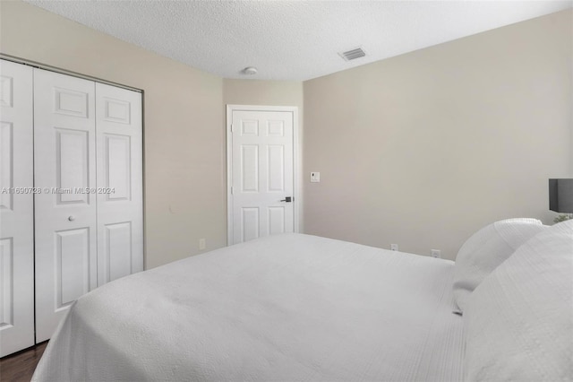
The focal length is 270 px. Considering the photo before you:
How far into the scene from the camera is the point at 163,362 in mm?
711

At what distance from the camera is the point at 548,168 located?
2.18m

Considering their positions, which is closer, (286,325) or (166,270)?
(286,325)

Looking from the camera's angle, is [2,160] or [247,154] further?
[247,154]

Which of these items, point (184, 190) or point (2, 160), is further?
point (184, 190)

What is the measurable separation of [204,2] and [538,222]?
2407 millimetres

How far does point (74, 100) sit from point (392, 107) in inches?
118

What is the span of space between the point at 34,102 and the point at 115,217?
105 centimetres

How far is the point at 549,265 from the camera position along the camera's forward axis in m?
0.58

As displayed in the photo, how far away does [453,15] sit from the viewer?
2168 mm

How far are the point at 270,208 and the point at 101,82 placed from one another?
7.24 feet

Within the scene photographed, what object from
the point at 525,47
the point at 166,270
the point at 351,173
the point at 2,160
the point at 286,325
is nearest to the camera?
the point at 286,325

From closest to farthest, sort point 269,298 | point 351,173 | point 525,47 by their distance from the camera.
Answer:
point 269,298, point 525,47, point 351,173

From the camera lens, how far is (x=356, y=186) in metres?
3.19

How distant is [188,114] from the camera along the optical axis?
10.0ft

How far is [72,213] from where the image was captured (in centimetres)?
217

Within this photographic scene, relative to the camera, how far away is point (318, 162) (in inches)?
137

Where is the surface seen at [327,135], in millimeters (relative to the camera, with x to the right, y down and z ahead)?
(519, -702, 3395)

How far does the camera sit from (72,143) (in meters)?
2.17

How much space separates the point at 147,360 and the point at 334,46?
2.80 m

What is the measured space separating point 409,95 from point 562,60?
114 cm

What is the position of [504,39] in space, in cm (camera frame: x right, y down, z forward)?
(191, -133, 234)

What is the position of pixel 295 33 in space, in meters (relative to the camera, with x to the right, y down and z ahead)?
(0.08, -1.41, 2.39)
